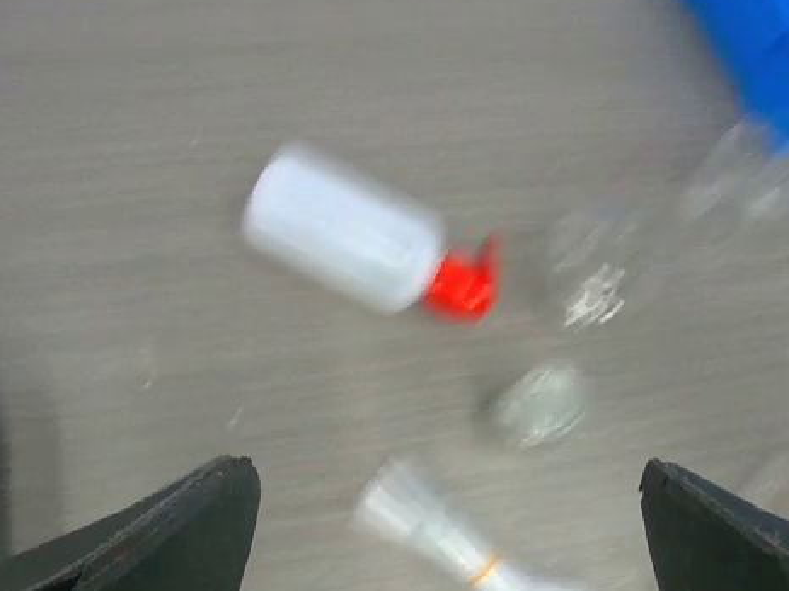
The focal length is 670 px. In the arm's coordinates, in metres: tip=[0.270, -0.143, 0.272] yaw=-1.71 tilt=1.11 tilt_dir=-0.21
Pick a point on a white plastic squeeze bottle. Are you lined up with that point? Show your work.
White plastic squeeze bottle: pixel (362, 239)
Going straight down, the gripper lands at: (397, 512)
Gap right in the image: about -0.024 m
Gap up in the image: about 0.150 m
Image right, in the arm's axes = (cos(yaw), sin(yaw)) = (cos(-1.71), sin(-1.71)) = (-0.139, -0.990)
Image up, in the arm's axes = (-sin(yaw), cos(yaw)) = (0.990, -0.139)
Move = gap right * image right + gap up * image up = -0.024 * (-0.139, -0.990) + 0.150 * (0.990, -0.139) = (0.152, 0.003) m
Goal = tip + move = (0.270, -0.143) + (0.152, 0.003) = (0.422, -0.140) m
Distance to move = sqrt(0.152^2 + 0.003^2) = 0.152 m
Lined up (within 0.02 m)? 0.152 >= 0.02, so no
